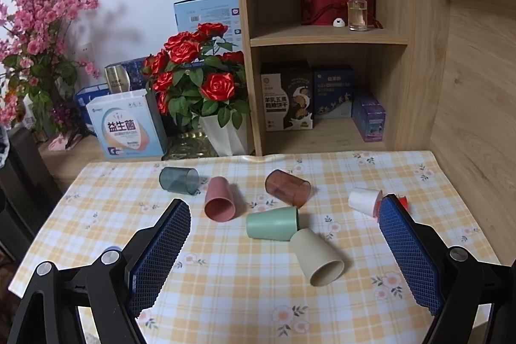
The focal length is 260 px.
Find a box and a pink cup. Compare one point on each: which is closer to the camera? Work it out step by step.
Box: at (332, 99), depth ≈ 94.3 cm
Pink cup: at (218, 207), depth ≈ 57.6 cm
Compare the depths: 57.6 < 94.3
Closer to the camera: pink cup
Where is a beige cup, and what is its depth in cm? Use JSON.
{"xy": [320, 263], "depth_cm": 38.4}
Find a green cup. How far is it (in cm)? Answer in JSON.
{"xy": [278, 224], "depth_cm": 47.8}
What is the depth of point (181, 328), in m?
0.332
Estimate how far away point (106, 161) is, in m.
0.829
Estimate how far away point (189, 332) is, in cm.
32.9
